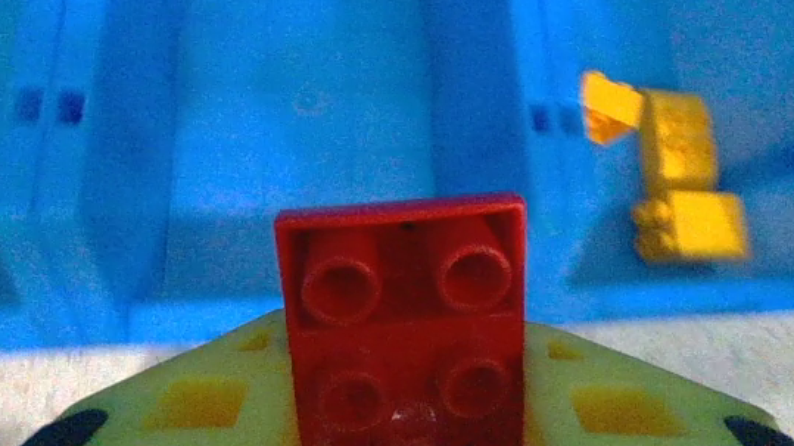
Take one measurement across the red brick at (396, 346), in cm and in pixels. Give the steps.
True span ≈ 2.9 cm
Endpoints: (289, 346), (523, 346)
Span in the image = 523 - 289 = 234 px
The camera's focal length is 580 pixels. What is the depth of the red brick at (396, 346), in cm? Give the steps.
Distance = focal length · true span / span in the image = 580 · 2.9 / 234 = 7.2 cm
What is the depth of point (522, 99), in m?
0.190
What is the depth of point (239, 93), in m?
0.283
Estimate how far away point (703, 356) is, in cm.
29.2
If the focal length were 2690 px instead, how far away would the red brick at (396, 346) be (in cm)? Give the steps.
Distance = focal length · true span / span in the image = 2690 · 2.9 / 234 = 33.3 cm
